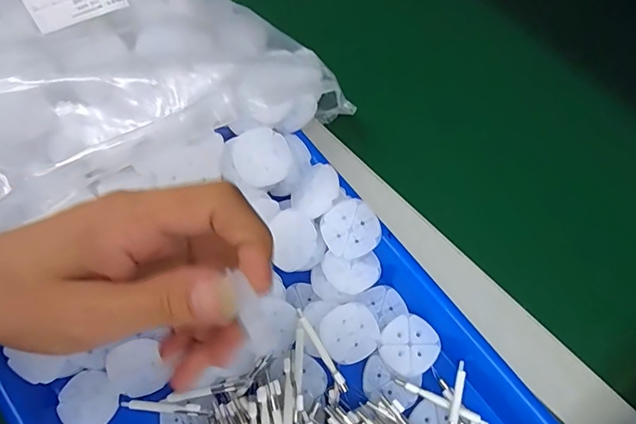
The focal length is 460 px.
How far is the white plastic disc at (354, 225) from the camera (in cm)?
28.8
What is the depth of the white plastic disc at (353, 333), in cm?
28.4
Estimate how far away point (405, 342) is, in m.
0.282
